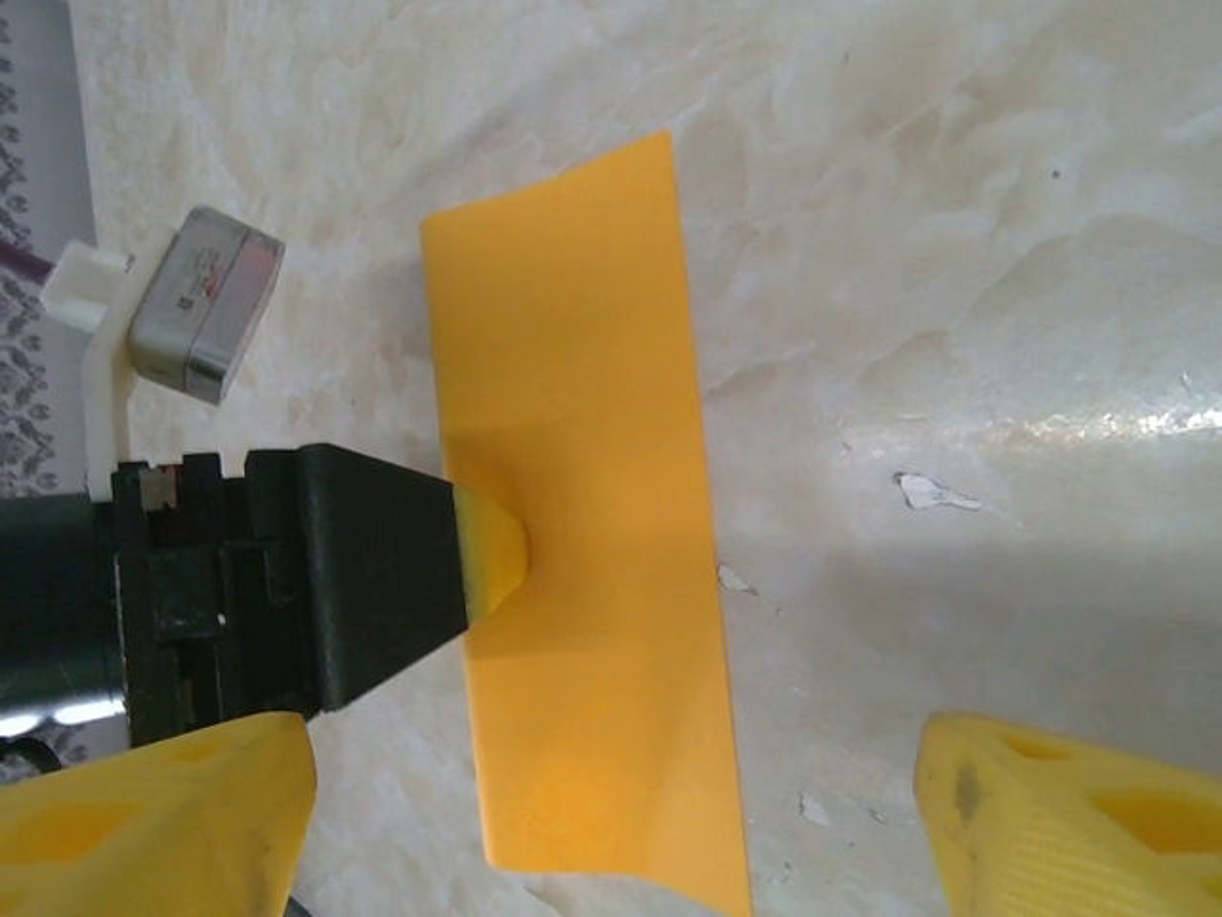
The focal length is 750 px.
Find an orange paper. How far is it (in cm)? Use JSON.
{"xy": [558, 277], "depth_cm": 21.5}
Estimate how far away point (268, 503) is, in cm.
16.7
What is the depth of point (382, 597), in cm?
17.2
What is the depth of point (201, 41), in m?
0.406
